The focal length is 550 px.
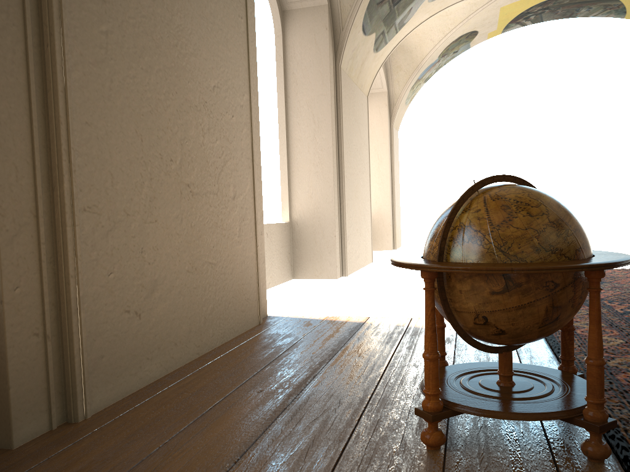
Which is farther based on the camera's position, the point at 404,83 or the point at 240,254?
the point at 404,83

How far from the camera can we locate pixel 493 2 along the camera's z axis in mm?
15534

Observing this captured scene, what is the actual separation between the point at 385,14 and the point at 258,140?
6660 mm

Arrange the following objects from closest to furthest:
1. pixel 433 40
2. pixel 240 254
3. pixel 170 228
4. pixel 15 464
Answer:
pixel 15 464 < pixel 170 228 < pixel 240 254 < pixel 433 40

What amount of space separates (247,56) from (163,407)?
413 centimetres

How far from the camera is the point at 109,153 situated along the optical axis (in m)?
3.79

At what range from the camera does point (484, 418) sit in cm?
326

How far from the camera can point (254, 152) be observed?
6329 mm

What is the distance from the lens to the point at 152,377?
425 cm

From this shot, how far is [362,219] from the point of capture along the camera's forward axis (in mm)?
12802

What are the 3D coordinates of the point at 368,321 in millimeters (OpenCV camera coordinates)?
(623, 867, 6316)

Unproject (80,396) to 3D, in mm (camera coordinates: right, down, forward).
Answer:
(-1487, 948, 3464)

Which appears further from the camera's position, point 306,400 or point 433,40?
point 433,40

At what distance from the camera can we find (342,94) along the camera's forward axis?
1096 cm

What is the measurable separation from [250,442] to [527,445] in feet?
4.89

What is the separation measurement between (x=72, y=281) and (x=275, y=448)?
5.37 ft

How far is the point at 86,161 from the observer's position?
3556mm

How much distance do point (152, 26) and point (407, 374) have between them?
340 cm

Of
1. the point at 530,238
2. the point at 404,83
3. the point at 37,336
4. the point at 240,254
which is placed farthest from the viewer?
the point at 404,83

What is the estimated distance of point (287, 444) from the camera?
2997 mm

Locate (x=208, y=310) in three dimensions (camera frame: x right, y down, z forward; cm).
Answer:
(-101, 61, 518)

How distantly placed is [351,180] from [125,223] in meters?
8.11

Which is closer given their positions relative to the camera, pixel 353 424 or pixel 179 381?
pixel 353 424
